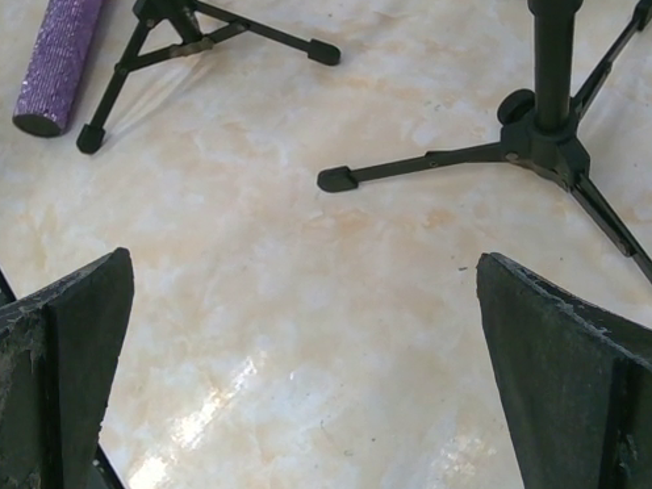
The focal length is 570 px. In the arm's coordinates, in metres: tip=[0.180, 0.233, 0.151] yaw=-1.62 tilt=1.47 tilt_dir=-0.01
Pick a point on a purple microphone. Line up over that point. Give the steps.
Purple microphone: at (50, 87)
Where the gripper would land: (407, 397)
Gap right in the picture ≈ -0.243 m
Gap up in the picture ≈ 0.233 m
Picture right, in the arm's axes = (cos(yaw), sin(yaw)) = (cos(-1.62), sin(-1.62)) = (-0.049, -0.999)
Picture up, in the arm's axes = (-sin(yaw), cos(yaw)) = (0.999, -0.049)
Move = gap right × picture right + gap up × picture up = -0.243 × (-0.049, -0.999) + 0.233 × (0.999, -0.049) = (0.245, 0.231) m
New position = tip + move = (0.180, 0.233) + (0.245, 0.231) = (0.425, 0.464) m
Length of the move = √(0.245² + 0.231²) = 0.337 m
Lined up to begin with (within 0.02 m)? 0.337 ≥ 0.02, so no
